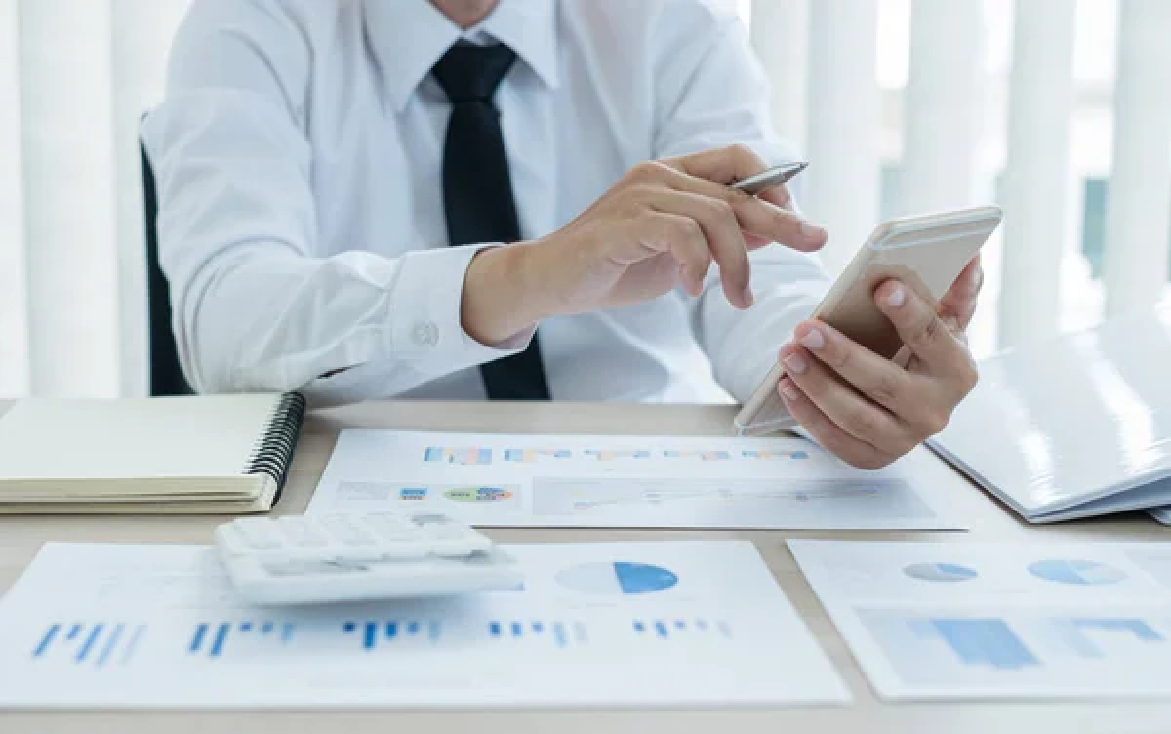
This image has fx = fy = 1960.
lens-to-surface at (389,613) distance:
0.88 metres
viewer distance to the shirt cuff:
1.22 metres
further back: the white calculator or the surface at (358,186):
The surface at (358,186)
Distance (the white calculator at (360,559), the surface at (358,186)):
0.68 metres
depth of the surface at (305,57):
1.48 metres
